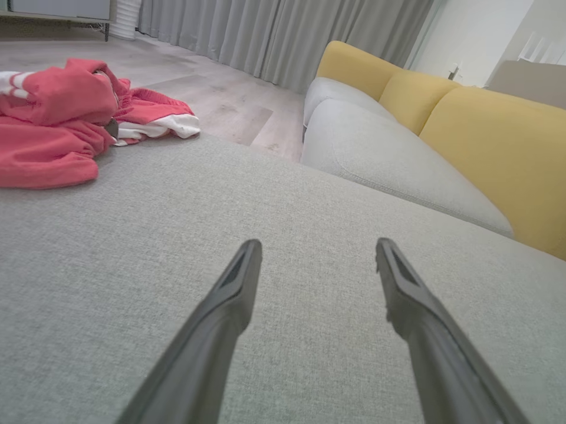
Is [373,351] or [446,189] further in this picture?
[446,189]

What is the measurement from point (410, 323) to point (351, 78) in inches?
114.14

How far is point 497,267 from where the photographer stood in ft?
1.115

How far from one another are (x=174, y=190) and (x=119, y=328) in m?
0.145

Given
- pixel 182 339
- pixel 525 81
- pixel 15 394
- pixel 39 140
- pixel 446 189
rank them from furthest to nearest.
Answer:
pixel 525 81, pixel 446 189, pixel 39 140, pixel 15 394, pixel 182 339

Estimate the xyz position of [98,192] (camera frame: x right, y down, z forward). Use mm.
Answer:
(-151, -16, 253)

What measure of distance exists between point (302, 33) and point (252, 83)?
0.925 m

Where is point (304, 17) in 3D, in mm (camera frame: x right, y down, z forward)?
(242, -2155, 3219)

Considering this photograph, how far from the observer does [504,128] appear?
0.924 m

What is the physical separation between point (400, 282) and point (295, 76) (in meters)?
3.810

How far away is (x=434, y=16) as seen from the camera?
281.0cm

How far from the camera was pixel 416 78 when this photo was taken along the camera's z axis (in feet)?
6.254

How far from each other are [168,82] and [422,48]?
8.192ft

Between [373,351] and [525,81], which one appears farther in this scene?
[525,81]

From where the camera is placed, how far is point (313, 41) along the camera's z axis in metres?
3.321

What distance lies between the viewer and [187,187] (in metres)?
0.293

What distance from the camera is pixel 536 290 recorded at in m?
0.324

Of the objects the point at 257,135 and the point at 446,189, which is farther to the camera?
the point at 257,135

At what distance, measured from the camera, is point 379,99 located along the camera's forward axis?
261.5 cm

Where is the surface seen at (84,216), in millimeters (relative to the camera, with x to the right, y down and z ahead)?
(-146, 4, 226)

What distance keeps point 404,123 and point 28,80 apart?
1891mm

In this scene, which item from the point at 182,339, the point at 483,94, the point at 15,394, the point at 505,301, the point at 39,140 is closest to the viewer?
the point at 182,339

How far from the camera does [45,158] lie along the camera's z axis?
0.781 feet
